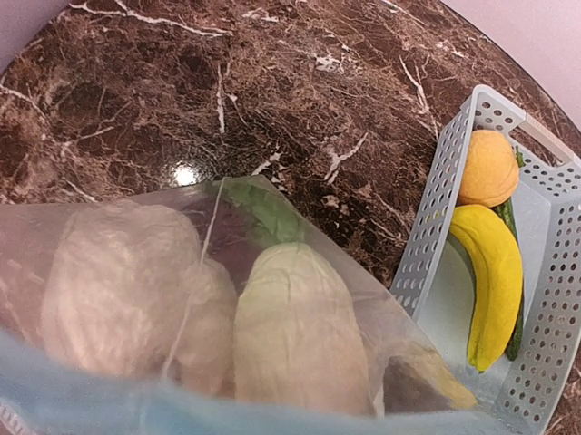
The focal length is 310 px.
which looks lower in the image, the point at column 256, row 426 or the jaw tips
the point at column 256, row 426

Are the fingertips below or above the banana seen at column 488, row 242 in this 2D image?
below

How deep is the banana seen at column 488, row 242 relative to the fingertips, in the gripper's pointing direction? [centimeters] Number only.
13.2

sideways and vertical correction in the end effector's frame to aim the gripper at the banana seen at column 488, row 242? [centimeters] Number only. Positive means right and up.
[+17.5, -2.8]

